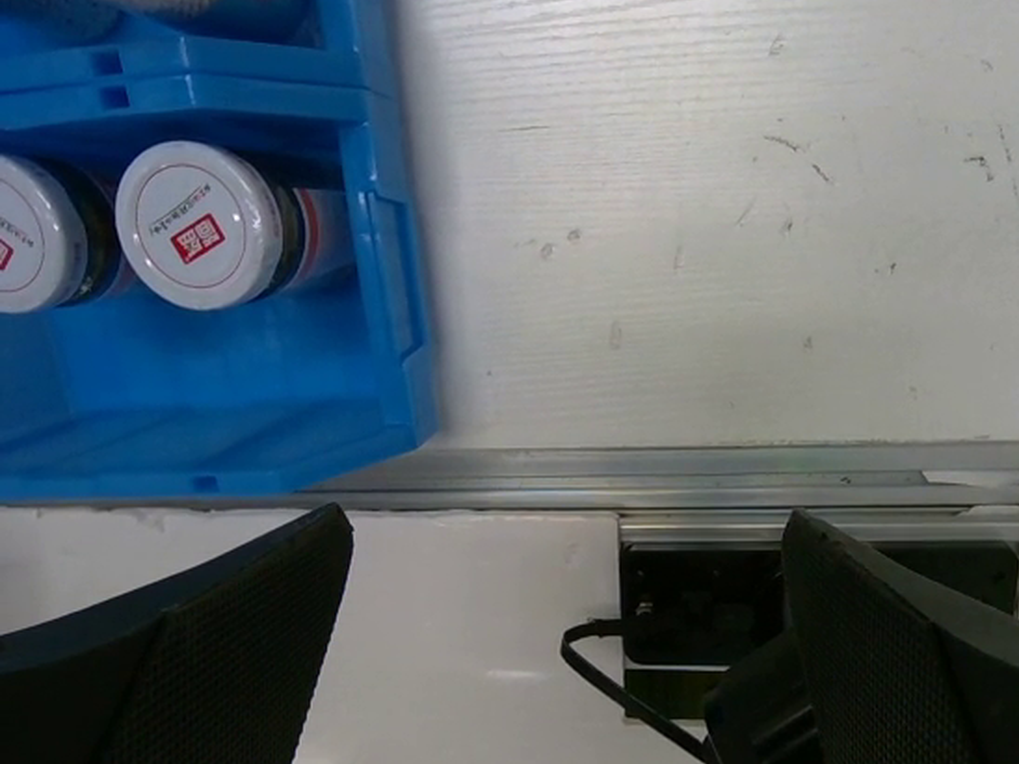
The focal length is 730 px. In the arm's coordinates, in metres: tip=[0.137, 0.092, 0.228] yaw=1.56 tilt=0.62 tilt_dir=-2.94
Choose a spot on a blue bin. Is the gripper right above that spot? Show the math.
Blue bin: at (134, 396)
Going straight down, the gripper lands at: (650, 353)
Offset right in the picture ≈ -0.286 m
Offset up in the picture ≈ -0.033 m
Picture right, in the arm's axes = (cos(yaw), sin(yaw)) = (cos(1.56), sin(1.56)) = (0.011, 1.000)
Picture up, in the arm's axes = (-sin(yaw), cos(yaw)) = (-1.000, 0.011)
Move = offset right × picture right + offset up × picture up = -0.286 × (0.011, 1.000) + (-0.033) × (-1.000, 0.011) = (0.030, -0.286) m
Goal = tip + move = (0.137, 0.092) + (0.030, -0.286) = (0.167, -0.194) m
Length of the move = √(0.030² + (-0.286)²) = 0.288 m
Lined up (within 0.02 m)? 0.288 ≥ 0.02, so no
